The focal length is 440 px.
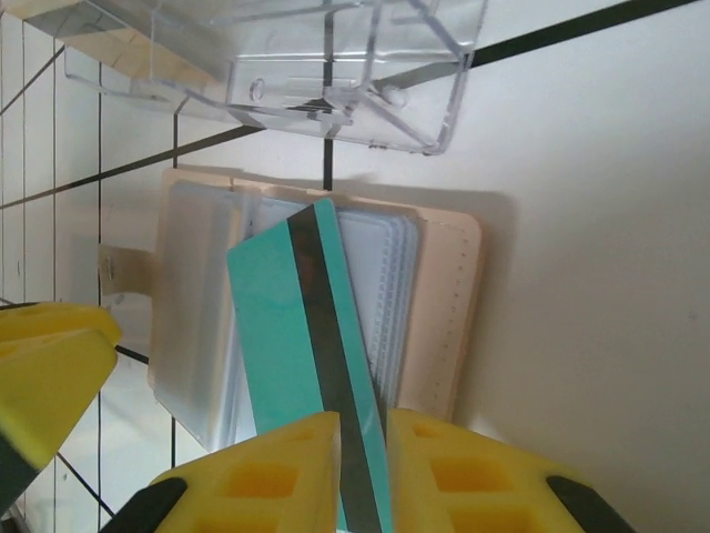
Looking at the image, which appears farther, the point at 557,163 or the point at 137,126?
the point at 137,126

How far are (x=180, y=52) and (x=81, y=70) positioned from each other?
18.8cm

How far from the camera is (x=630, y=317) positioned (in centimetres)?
7.9

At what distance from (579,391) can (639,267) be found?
0.03m

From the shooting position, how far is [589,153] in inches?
3.29

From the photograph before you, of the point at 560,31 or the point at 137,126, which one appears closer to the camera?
the point at 560,31

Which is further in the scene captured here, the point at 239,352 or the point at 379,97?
the point at 239,352

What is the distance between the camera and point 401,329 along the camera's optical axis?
0.350 ft

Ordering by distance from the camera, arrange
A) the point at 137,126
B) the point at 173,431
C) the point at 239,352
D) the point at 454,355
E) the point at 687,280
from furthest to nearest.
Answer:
the point at 137,126, the point at 173,431, the point at 239,352, the point at 454,355, the point at 687,280

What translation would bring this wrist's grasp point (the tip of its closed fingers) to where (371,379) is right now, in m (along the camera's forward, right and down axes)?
(0.014, 0.002, -0.008)

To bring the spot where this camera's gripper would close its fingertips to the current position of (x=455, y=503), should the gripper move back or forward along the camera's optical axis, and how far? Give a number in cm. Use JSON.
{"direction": "back", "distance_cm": 3.5}

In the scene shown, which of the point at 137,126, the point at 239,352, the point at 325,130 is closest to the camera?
the point at 325,130

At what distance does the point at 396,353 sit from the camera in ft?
0.35

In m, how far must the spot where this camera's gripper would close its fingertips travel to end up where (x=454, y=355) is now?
0.03

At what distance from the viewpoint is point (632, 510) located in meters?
0.08

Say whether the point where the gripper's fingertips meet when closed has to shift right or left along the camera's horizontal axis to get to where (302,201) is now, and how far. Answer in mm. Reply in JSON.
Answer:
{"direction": "left", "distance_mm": 18}

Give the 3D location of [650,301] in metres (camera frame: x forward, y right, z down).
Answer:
(0.077, 0.053, 0.005)

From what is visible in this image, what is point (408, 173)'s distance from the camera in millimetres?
111

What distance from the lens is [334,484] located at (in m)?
0.08

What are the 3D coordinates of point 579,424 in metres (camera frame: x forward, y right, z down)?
(0.085, 0.044, 0.030)

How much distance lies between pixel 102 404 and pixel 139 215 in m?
0.12

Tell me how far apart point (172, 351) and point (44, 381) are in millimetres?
61

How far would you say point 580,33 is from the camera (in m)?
0.08

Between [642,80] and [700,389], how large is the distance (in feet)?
0.18

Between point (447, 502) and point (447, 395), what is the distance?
0.150ft

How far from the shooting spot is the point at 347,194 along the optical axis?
126mm

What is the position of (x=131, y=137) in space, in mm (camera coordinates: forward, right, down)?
(231, -118, -71)
